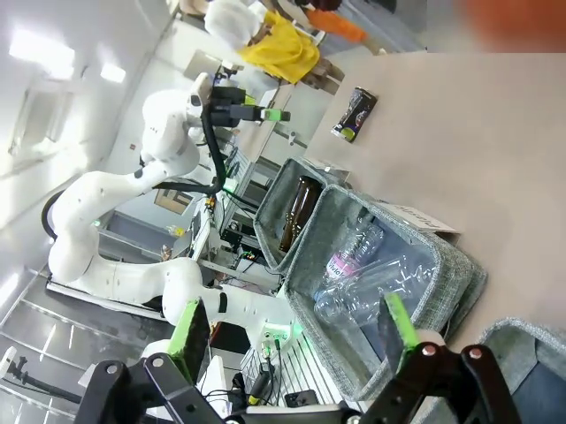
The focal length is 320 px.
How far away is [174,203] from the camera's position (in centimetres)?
303.4

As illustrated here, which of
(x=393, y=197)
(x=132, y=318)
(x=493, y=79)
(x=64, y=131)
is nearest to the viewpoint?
(x=493, y=79)

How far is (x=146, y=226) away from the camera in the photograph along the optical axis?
17.798 feet

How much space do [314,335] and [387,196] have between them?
27.4 centimetres

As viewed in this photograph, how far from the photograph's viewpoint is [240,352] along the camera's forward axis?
255.7cm

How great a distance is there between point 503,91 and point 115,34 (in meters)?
3.886

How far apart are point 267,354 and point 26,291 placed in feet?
11.308

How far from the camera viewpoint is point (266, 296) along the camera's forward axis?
0.969 meters

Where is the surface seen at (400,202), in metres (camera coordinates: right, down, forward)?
(0.198, -0.027, 0.522)

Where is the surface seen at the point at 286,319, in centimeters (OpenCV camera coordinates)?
(1.0, 30.5, 93.7)

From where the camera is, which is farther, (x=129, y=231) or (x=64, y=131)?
(x=129, y=231)

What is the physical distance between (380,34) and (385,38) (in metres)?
0.038

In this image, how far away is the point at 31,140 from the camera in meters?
2.141

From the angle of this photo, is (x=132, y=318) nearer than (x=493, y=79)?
No

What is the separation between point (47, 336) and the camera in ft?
8.432

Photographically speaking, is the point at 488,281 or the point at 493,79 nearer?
the point at 488,281

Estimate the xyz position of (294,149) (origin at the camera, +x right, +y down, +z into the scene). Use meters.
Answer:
(0.086, -0.522, 2.399)

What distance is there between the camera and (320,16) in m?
1.949

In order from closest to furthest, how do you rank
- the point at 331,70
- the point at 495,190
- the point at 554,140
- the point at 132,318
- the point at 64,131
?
the point at 554,140 < the point at 495,190 < the point at 331,70 < the point at 64,131 < the point at 132,318

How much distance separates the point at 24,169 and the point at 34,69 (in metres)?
0.929

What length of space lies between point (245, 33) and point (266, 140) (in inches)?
31.62

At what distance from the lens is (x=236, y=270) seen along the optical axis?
263.0 centimetres

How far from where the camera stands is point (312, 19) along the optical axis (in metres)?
2.005
